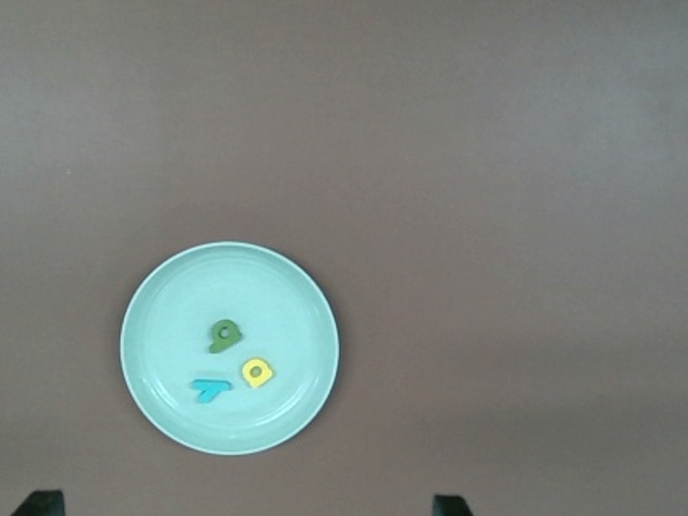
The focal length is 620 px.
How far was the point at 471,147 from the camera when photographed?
586mm

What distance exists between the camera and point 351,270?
0.585m

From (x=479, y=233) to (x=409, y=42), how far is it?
18.6 centimetres

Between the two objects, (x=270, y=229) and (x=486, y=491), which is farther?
(x=486, y=491)

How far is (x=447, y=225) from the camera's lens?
0.590m

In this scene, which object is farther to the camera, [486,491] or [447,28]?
[486,491]

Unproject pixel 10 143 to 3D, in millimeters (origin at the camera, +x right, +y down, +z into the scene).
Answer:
(-305, -105, 549)

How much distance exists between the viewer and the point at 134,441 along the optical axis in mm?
582

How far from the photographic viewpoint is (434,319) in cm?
59.6

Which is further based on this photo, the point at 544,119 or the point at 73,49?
the point at 544,119

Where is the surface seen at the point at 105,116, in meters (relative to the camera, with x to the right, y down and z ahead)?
(-0.217, -0.129, 0.554)

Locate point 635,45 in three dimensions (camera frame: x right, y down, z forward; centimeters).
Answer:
(26.3, -19.2, 59.1)

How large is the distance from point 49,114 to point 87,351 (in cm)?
22.1

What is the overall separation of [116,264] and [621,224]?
1.555 feet

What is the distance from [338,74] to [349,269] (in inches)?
6.97

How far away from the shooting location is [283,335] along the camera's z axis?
0.580m

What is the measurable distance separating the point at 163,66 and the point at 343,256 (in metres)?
0.237

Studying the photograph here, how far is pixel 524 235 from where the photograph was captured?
23.49 inches

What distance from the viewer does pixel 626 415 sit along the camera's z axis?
24.42 inches

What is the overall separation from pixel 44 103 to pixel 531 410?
0.541 meters

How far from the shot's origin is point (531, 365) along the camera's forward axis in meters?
0.608
